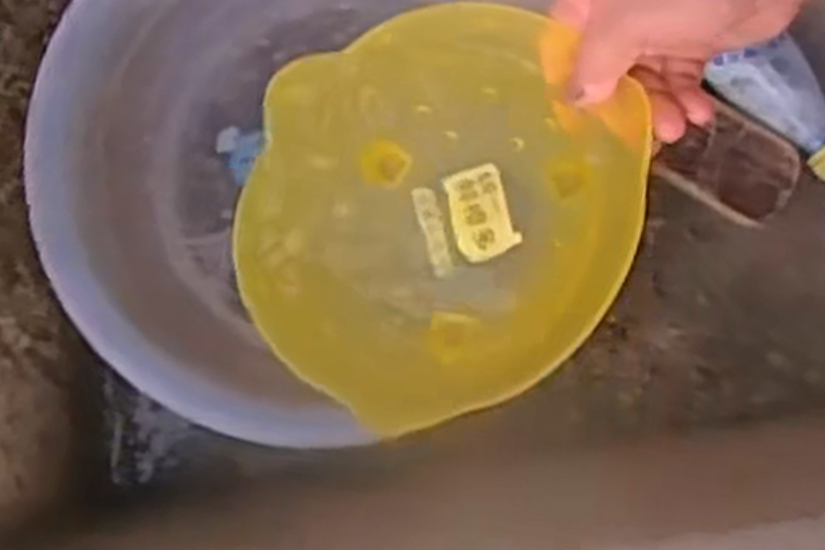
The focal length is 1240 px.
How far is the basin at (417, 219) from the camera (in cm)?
56.3
